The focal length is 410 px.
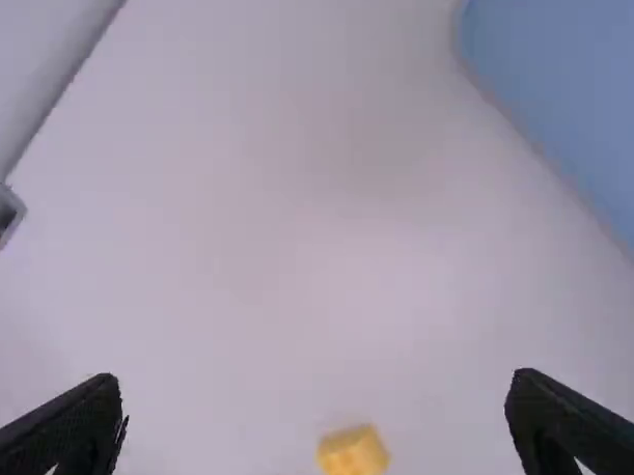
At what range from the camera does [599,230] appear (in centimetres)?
25.2

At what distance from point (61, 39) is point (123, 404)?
1.017 feet

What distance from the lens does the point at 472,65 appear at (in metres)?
0.24

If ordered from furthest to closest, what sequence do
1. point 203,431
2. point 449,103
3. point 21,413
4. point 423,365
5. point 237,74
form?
1. point 21,413
2. point 203,431
3. point 423,365
4. point 237,74
5. point 449,103

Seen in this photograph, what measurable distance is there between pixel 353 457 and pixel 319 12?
1.038ft

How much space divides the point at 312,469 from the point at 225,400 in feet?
0.31

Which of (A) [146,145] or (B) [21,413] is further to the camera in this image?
(B) [21,413]

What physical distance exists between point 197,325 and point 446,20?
11.11 inches

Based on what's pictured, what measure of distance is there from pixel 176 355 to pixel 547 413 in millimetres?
320

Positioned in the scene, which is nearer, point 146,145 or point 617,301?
point 617,301

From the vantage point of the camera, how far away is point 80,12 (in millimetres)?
288

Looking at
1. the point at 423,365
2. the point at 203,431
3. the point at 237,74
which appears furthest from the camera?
the point at 203,431

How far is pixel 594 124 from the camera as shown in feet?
0.78

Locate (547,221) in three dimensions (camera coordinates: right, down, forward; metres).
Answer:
(0.145, -0.010, 0.257)

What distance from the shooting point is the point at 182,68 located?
286 mm

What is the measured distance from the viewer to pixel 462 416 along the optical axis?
301 mm

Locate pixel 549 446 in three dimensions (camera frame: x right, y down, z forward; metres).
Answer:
(0.047, 0.042, 0.081)

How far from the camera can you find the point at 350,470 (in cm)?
31.1

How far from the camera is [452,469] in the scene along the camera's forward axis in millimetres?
313

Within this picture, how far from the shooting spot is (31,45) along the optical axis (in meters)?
0.28

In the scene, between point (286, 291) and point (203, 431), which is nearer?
point (286, 291)

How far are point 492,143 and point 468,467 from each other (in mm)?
243

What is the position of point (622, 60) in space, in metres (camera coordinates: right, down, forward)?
(0.170, -0.098, 0.228)
